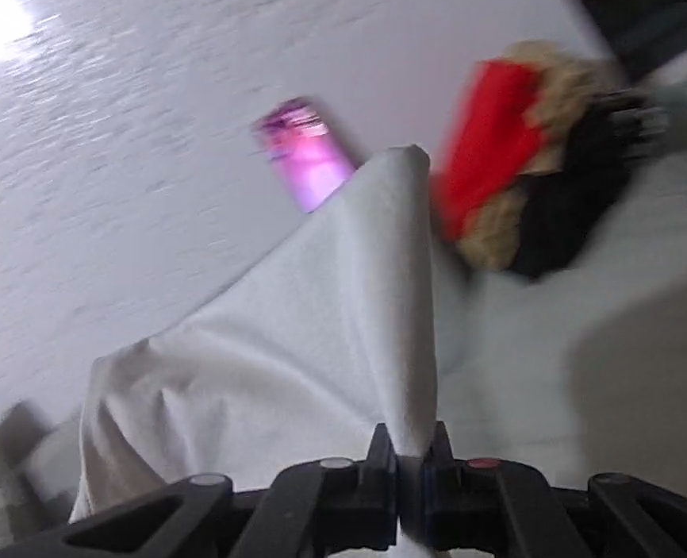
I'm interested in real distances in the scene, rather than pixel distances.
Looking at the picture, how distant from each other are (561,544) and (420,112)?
0.784m

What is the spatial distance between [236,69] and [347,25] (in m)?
0.171

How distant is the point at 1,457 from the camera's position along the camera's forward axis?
3.258ft

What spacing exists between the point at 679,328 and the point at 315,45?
622mm

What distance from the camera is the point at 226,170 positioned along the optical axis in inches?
34.27

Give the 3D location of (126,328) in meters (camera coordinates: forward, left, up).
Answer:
(1.003, 0.389, -0.084)

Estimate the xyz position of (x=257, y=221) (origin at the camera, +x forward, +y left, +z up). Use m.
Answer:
(0.895, 0.132, 0.088)

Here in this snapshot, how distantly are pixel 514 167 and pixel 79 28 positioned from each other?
0.697 meters

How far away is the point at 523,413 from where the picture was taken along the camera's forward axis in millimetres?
474

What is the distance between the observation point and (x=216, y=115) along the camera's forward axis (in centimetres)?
83.9

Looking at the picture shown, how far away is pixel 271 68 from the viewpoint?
0.802 m

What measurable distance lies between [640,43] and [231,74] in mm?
618

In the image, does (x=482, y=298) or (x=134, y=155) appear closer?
(x=482, y=298)

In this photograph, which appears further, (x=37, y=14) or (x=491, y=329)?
(x=37, y=14)

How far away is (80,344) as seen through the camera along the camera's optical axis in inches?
40.60

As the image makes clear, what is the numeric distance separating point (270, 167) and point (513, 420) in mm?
534

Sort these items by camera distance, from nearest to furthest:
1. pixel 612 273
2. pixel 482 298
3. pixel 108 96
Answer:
pixel 612 273 → pixel 482 298 → pixel 108 96

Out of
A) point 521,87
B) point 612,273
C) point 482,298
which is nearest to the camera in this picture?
point 612,273

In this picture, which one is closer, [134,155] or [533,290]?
[533,290]

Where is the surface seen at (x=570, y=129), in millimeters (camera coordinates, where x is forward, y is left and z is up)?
(539, -220, 149)

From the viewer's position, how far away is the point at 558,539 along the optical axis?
0.222 feet

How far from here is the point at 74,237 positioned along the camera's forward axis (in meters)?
0.947

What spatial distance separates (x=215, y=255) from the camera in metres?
0.926
